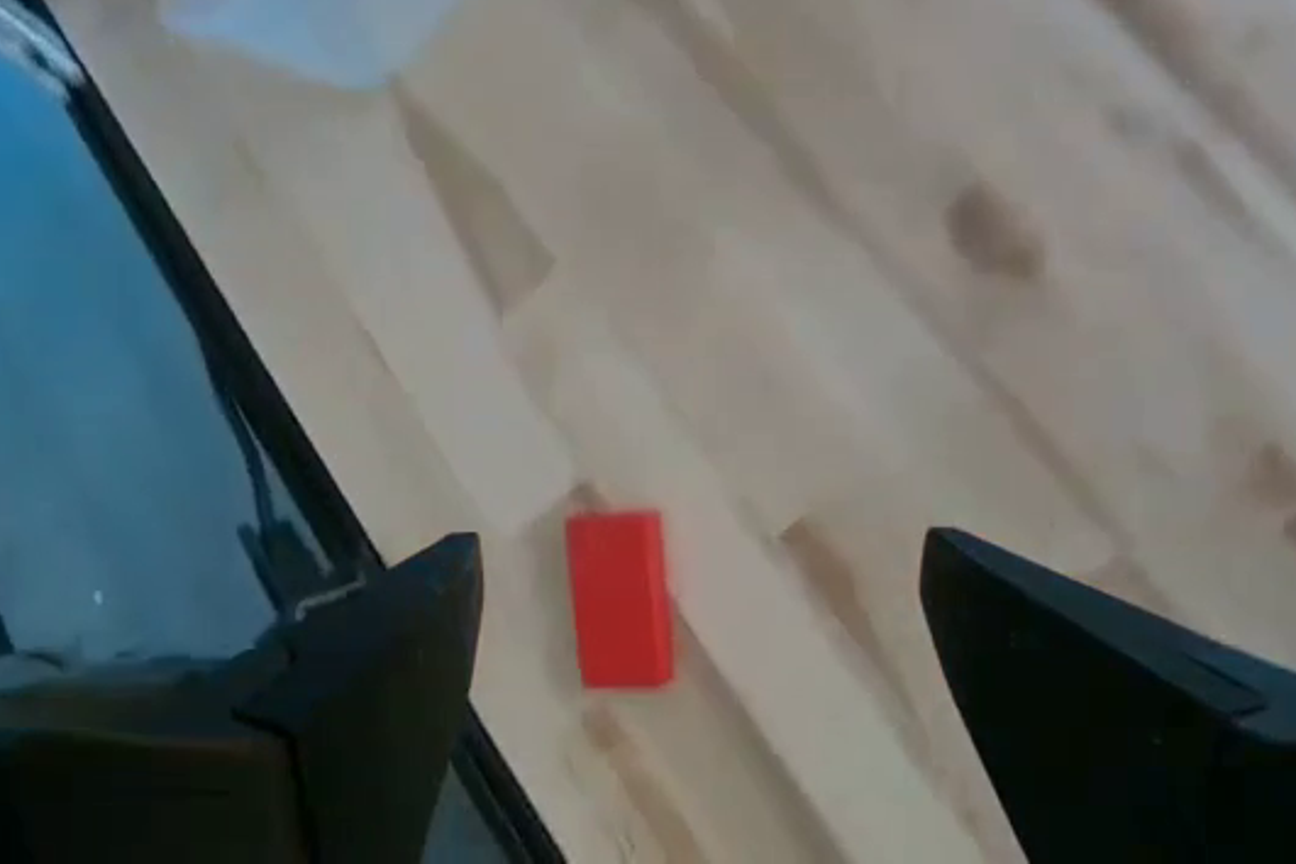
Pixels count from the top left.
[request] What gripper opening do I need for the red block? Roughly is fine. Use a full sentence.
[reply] The red block is approximately 3 cm in width.
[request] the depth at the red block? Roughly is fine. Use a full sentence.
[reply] The distance from the camera to the red block is 28 cm.
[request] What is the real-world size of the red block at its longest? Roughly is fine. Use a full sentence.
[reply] A ruler laid along the red block would read about 6 cm.
